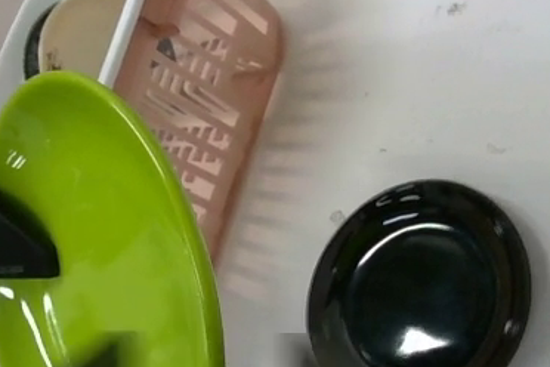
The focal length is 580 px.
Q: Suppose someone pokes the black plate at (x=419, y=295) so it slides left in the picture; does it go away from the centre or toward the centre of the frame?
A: Toward the centre.
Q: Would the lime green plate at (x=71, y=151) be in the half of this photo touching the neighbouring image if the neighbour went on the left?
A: Yes.
